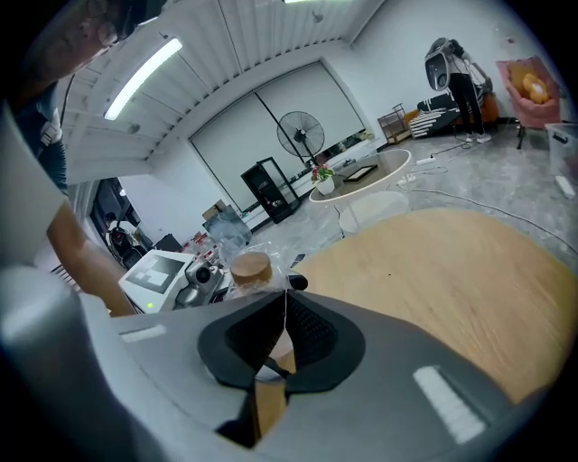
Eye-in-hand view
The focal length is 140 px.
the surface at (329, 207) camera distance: 1.72 m
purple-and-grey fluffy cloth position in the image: no purple-and-grey fluffy cloth in this image
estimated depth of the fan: 1.91 m
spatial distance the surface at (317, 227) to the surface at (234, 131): 2.68 m
